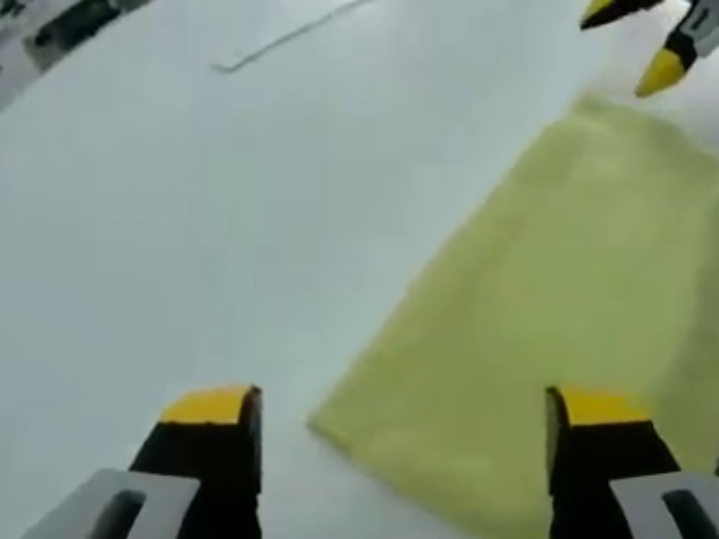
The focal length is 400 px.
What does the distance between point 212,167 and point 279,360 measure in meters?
0.190

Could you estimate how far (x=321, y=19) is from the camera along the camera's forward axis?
0.460 meters

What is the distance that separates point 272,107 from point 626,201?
1.061 ft

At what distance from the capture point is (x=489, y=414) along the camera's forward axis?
187mm

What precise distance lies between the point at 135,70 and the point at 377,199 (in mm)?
484

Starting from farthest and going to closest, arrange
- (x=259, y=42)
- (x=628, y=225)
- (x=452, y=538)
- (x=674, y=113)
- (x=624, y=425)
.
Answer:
1. (x=259, y=42)
2. (x=674, y=113)
3. (x=628, y=225)
4. (x=452, y=538)
5. (x=624, y=425)

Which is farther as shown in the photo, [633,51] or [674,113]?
[633,51]

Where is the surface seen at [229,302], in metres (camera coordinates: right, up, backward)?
(-0.086, -0.023, -0.253)

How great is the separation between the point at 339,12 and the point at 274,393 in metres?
0.492

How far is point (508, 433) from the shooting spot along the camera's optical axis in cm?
17.9

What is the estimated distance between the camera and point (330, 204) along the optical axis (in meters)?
0.282

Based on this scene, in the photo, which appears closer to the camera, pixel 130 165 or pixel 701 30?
pixel 701 30

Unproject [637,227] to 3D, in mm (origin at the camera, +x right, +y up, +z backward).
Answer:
(190, 24, -224)

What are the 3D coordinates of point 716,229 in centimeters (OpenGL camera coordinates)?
(25.6, 2.1, -20.0)

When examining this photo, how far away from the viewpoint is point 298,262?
260 mm

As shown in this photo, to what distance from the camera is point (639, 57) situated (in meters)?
0.340

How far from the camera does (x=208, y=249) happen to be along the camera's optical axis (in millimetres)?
278

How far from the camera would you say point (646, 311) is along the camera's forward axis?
0.190 meters

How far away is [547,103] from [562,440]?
12.68 inches

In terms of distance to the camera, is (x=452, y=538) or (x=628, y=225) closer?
(x=452, y=538)

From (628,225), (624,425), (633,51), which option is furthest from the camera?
(633,51)

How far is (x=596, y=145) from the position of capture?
26.3cm

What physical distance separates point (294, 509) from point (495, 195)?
0.774ft
